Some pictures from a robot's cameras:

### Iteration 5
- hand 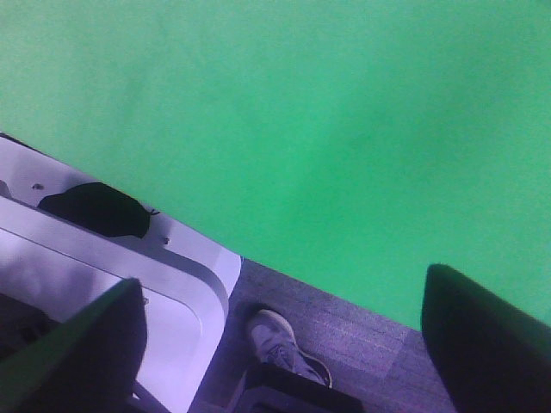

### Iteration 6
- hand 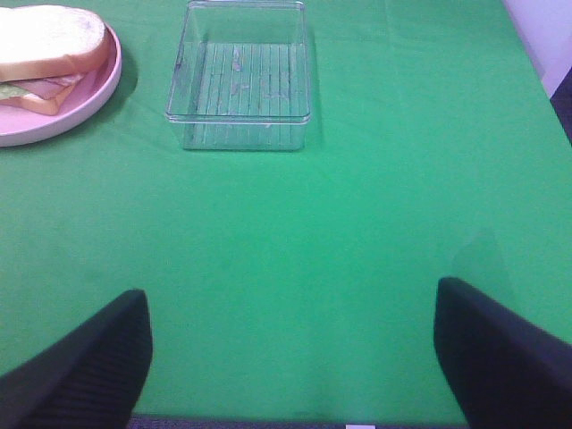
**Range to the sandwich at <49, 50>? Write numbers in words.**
Eighteen inches.

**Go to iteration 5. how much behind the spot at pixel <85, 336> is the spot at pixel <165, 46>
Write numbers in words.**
Eight inches.

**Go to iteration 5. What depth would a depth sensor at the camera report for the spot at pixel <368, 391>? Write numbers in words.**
Sixty inches.

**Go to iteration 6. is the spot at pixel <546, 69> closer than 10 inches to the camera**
No.

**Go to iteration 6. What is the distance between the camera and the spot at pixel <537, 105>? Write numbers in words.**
Nineteen inches.

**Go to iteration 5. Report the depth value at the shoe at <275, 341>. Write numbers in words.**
Fifty-one inches.

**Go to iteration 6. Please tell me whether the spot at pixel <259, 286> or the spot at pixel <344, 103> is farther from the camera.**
The spot at pixel <344, 103>.

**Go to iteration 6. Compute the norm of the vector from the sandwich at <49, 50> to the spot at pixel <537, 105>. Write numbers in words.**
Twenty inches.

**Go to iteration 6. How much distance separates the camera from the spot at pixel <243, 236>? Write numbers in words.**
Fifteen inches.

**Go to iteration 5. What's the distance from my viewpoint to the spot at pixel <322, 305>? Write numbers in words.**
Fifty-six inches.

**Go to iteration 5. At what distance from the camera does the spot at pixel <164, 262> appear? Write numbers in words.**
Twenty-four inches.

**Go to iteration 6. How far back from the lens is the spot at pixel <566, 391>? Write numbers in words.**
Three inches.

